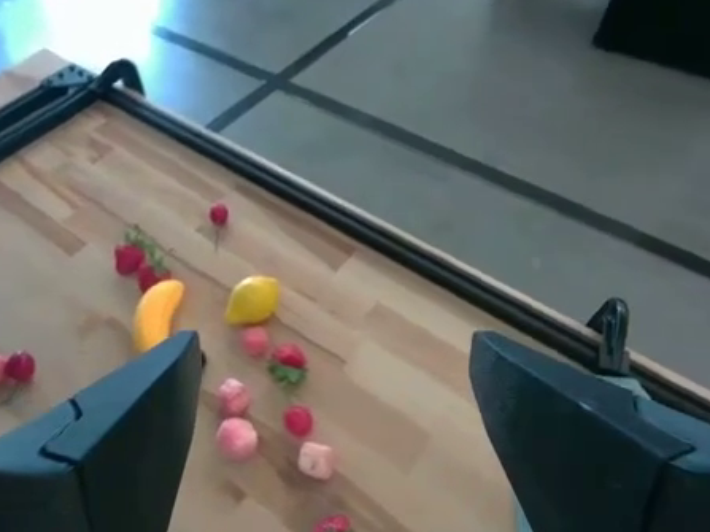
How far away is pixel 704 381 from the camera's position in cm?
150.0

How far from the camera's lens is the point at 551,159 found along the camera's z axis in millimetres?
2011

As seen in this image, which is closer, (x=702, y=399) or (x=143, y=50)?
(x=702, y=399)

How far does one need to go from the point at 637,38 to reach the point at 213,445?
2633 mm

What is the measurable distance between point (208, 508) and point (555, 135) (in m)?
2.036

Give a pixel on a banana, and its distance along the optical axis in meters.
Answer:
[159,313], 0.473 meters

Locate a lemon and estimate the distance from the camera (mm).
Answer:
(253, 300), 482 mm

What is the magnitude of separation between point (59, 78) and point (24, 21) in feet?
7.953

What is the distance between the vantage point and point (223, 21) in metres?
2.521

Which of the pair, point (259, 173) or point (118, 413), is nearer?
point (118, 413)

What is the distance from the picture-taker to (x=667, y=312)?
64.22 inches

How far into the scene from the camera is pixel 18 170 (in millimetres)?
616

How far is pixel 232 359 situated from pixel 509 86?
2.130 meters

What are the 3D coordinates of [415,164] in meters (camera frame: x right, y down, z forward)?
(0.218, -0.378, 1.957)

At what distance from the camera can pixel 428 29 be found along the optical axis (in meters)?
2.530

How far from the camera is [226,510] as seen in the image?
402 mm

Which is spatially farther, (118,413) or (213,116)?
(213,116)

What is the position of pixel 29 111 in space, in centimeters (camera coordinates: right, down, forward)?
(-44.9, -21.3, 66.8)

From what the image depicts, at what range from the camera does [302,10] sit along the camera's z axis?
2.605 metres
